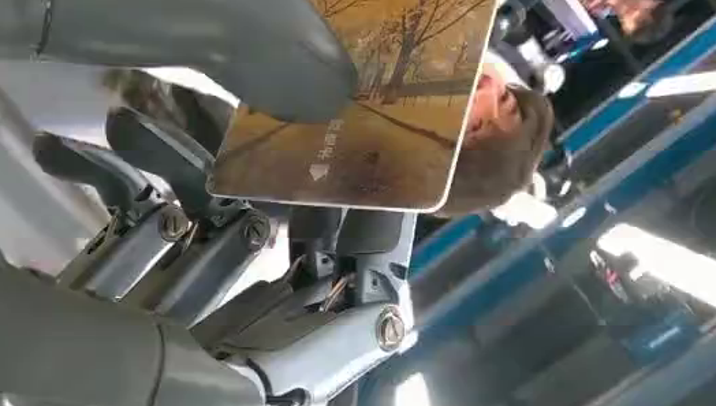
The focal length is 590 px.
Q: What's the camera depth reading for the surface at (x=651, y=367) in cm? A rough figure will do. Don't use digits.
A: two hundred forty-three centimetres
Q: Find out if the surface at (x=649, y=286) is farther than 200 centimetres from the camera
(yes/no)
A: yes
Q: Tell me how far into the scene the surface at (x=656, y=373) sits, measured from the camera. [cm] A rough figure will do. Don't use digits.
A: two hundred forty-one centimetres
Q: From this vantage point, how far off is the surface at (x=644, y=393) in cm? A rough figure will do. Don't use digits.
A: two hundred forty-two centimetres
